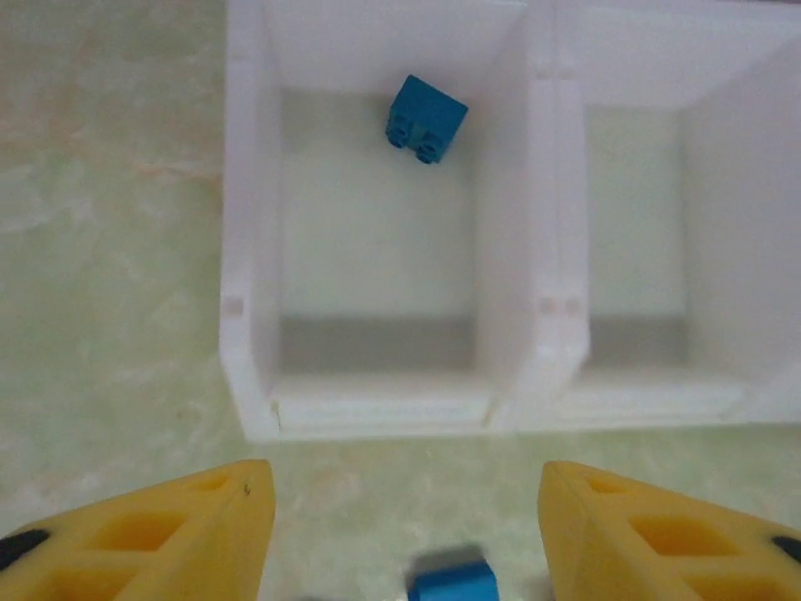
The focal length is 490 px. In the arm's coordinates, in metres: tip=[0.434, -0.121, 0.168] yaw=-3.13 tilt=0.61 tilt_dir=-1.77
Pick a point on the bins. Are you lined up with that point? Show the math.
Bins: at (376, 408)
Going straight down, the gripper lands at: (369, 394)
Offset right in the picture ~ 0.003 m
Offset up in the picture ~ -0.006 m
Picture right, in the arm's axes = (cos(yaw), sin(yaw)) = (cos(-3.13), sin(-3.13)) = (-1.000, -0.012)
Picture up, in the arm's axes = (-sin(yaw), cos(yaw)) = (0.012, -1.000)
Move = offset right * picture right + offset up * picture up = 0.003 * (-1.000, -0.012) + (-0.006) * (0.012, -1.000) = (-0.003, 0.006) m
Goal = tip + move = (0.434, -0.121) + (-0.003, 0.006) = (0.431, -0.115) m
Length of the move = sqrt((-0.003)**2 + 0.006**2) = 0.007 m
Lined up (within 0.02 m)? 0.007 < 0.02, so yes
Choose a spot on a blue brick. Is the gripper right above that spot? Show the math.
Blue brick: at (451, 584)
Going straight down, the gripper lands at: (369, 394)
Offset right in the picture ~ 0.043 m
Offset up in the picture ~ -0.095 m
Picture right, in the arm's axes = (cos(yaw), sin(yaw)) = (cos(-3.13), sin(-3.13)) = (-1.000, -0.012)
Picture up, in the arm's axes = (-sin(yaw), cos(yaw)) = (0.012, -1.000)
Move = offset right * picture right + offset up * picture up = 0.043 * (-1.000, -0.012) + (-0.095) * (0.012, -1.000) = (-0.044, 0.094) m
Goal = tip + move = (0.434, -0.121) + (-0.044, 0.094) = (0.390, -0.027) m
Length of the move = sqrt((-0.044)**2 + 0.094**2) = 0.104 m
Lined up (within 0.02 m)? 0.104 >= 0.02, so no
